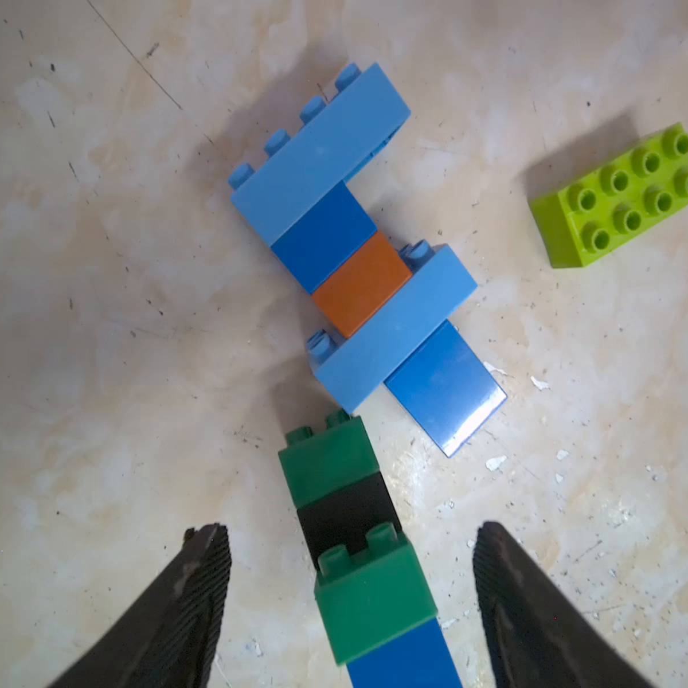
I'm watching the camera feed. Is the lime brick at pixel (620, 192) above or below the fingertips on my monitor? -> above
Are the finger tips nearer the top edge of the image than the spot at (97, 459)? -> no
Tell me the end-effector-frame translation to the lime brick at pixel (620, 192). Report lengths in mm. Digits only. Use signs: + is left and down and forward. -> (-111, -65, 99)
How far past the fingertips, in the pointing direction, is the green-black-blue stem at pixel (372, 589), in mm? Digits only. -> 6
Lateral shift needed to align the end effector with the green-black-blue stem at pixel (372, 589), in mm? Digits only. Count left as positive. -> -8
